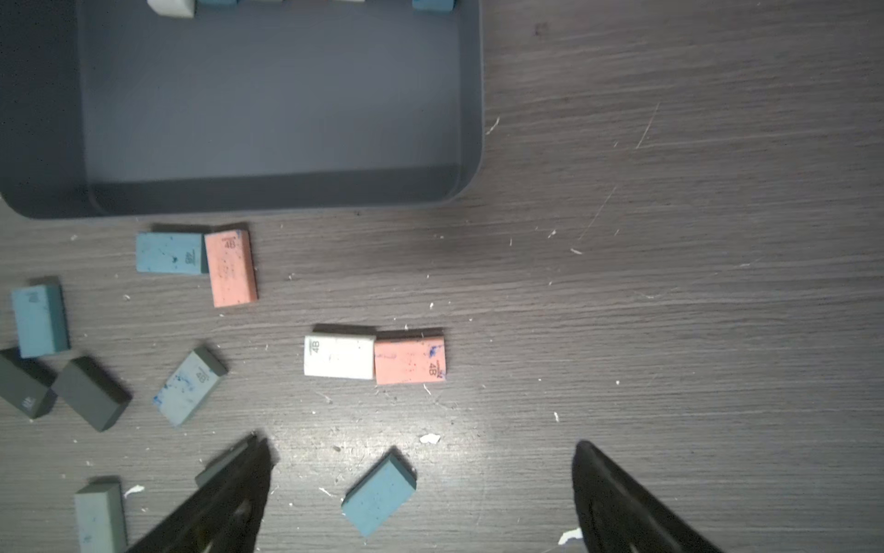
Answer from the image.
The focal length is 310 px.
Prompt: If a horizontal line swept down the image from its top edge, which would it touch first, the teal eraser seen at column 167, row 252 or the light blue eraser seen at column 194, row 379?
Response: The teal eraser

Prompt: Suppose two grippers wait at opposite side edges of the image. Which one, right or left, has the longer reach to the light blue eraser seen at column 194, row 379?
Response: Right

